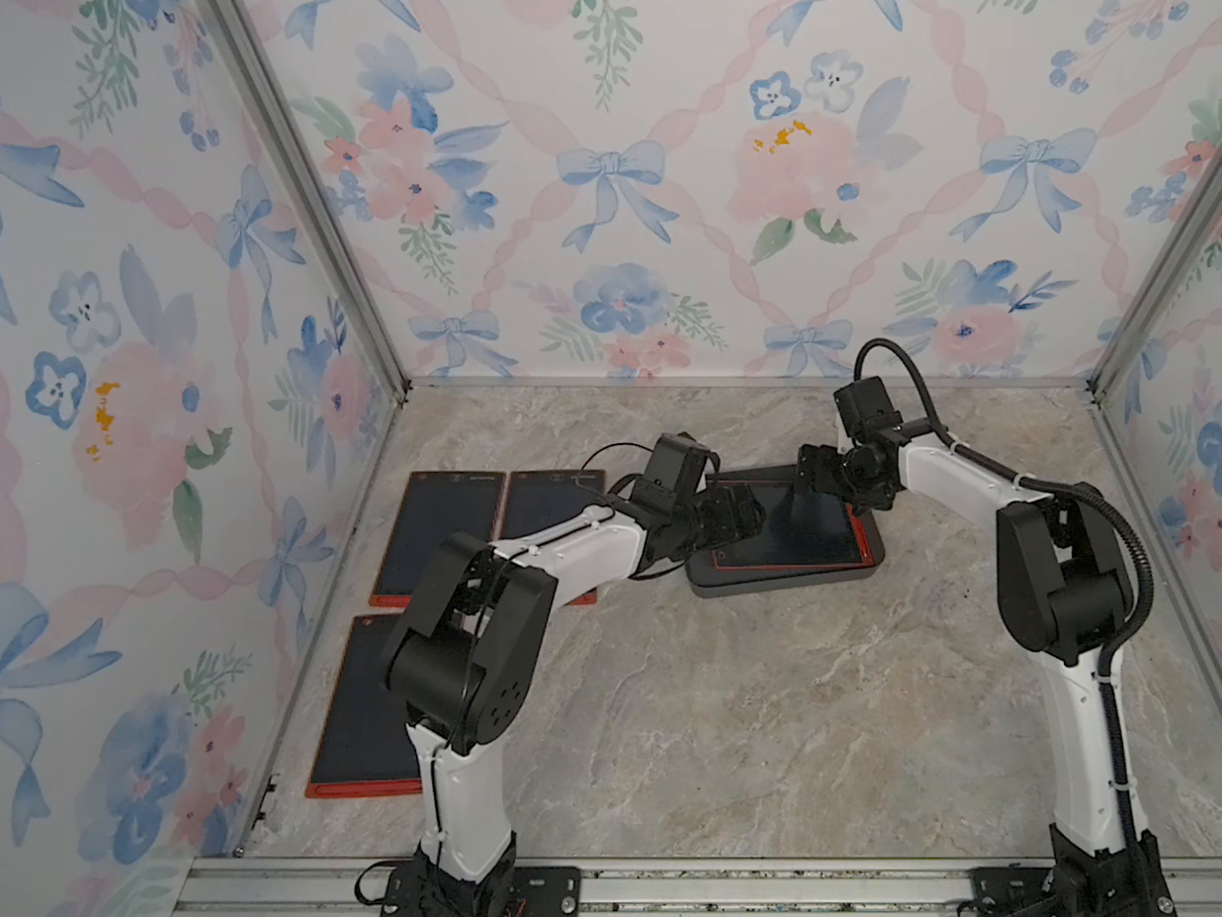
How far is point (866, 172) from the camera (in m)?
0.99
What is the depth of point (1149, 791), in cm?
83.4
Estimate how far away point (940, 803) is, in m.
0.82
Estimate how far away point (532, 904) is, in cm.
75.3
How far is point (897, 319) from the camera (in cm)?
117.2
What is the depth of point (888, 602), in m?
0.98
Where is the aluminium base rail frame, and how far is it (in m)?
(635, 912), 0.767 m
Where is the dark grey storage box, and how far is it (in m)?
(699, 572), 0.990 m
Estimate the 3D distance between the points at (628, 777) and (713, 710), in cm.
12.4
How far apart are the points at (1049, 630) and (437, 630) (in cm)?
47.9
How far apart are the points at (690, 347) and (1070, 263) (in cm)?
58.8
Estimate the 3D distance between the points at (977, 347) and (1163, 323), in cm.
26.5
